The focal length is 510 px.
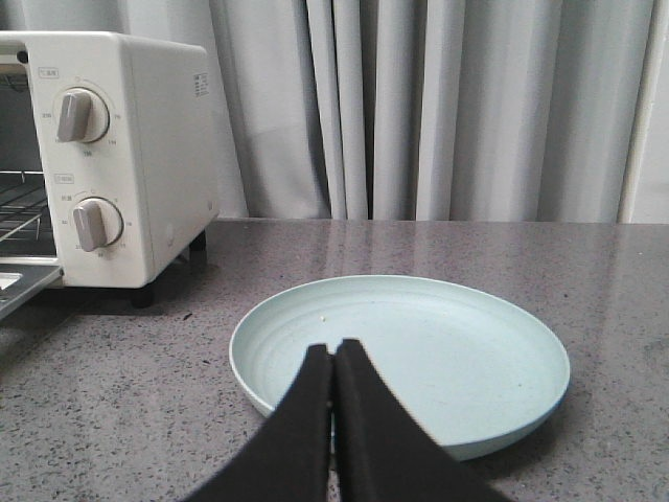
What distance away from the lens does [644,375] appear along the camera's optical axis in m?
0.32

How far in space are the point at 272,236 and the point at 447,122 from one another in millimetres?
267

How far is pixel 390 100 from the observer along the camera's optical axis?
2.142 feet

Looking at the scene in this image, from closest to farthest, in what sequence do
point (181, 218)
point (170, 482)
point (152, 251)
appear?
1. point (170, 482)
2. point (152, 251)
3. point (181, 218)

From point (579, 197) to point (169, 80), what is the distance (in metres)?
0.53

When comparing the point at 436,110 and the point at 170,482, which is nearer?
the point at 170,482

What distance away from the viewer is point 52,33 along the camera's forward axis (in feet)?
1.09

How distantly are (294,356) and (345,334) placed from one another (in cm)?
4.4

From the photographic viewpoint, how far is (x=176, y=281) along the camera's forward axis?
18.30 inches

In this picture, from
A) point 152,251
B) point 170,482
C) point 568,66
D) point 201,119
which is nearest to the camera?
point 170,482

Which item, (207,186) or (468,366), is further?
(207,186)

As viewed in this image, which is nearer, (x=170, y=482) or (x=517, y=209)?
(x=170, y=482)

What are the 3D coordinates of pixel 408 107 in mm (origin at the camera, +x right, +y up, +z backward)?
(90, 172, -664)

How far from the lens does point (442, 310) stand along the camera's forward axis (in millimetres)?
383

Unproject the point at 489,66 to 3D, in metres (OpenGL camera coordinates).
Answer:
(0.189, 0.217, -0.645)

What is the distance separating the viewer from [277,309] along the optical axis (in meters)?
0.36

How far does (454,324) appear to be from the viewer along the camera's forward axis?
0.37 meters

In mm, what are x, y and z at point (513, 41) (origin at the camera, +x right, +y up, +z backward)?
(211, 239, -621)

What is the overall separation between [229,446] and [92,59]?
25.5 cm

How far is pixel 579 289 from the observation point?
457mm

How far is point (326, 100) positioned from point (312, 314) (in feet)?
1.15

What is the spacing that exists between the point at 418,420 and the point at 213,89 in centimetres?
50.8

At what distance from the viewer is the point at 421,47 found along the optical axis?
650 mm
